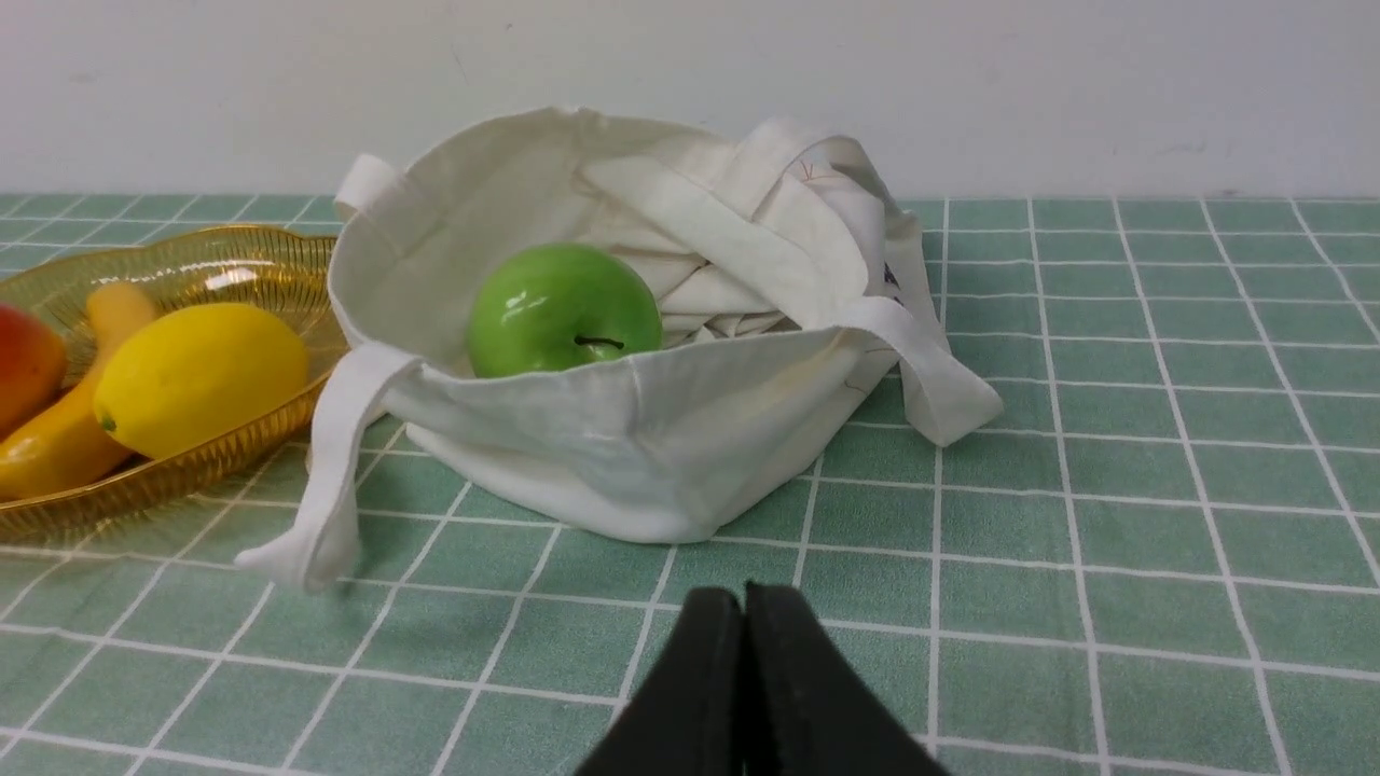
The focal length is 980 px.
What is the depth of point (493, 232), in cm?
45.0
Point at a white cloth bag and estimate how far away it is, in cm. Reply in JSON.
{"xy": [648, 442], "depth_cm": 31.3}
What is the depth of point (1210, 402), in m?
0.42
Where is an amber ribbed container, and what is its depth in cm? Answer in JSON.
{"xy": [204, 252], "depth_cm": 56.1}
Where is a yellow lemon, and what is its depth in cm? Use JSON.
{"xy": [199, 375], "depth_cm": 40.5}
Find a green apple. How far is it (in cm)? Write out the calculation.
Location: (565, 310)
Edge pixels: (468, 326), (647, 287)
Span in the image = √((647 - 468)² + (326 - 287)²) = 183 px
True span ≈ 7.4 cm
Depth = focal length × true span / span in the image = 980 × 7.4 / 183 = 39.6 cm
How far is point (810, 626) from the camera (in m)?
0.10
